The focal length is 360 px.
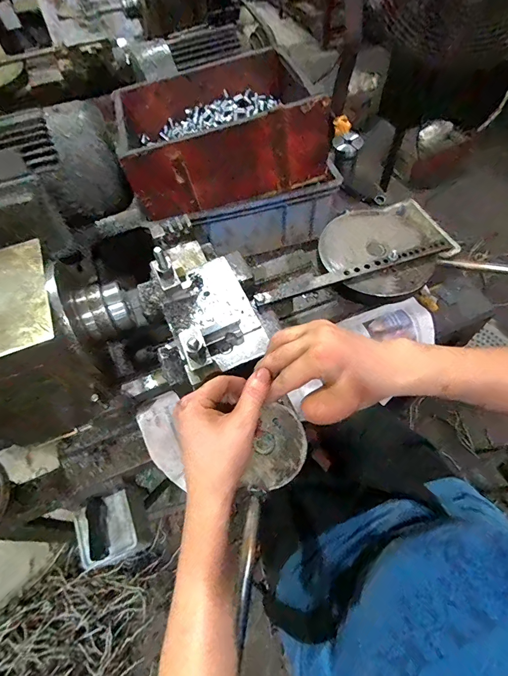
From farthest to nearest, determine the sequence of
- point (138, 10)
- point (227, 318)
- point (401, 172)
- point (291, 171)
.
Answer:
point (401, 172) > point (138, 10) > point (291, 171) > point (227, 318)

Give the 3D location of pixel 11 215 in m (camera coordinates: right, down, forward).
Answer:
(-0.369, -0.187, 0.549)

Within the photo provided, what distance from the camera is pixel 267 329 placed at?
54.1 centimetres

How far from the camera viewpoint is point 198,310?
0.491m

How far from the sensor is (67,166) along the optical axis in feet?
1.937

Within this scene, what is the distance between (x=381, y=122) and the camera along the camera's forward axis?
2343 millimetres

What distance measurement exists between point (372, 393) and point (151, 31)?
1.270 meters

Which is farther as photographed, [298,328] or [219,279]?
[219,279]

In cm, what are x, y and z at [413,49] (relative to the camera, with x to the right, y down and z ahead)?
(82.1, -148.8, 185.5)

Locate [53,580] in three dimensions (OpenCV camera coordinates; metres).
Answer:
(-0.577, 0.698, 1.038)

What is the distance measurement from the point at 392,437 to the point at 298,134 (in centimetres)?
53.8

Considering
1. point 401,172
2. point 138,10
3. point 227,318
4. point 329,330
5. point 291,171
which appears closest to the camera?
point 329,330

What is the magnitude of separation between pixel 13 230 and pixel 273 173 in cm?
44.7

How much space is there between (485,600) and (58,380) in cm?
44.4

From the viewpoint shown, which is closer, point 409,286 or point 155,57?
point 409,286

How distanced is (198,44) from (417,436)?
3.219ft

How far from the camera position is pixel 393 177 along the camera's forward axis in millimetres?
2064

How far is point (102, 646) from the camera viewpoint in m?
0.990

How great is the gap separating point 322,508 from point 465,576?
0.348m

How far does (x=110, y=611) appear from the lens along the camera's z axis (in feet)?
3.398

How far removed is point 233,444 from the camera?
284 mm

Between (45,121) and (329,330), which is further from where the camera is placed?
(45,121)

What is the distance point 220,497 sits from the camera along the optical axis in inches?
10.98
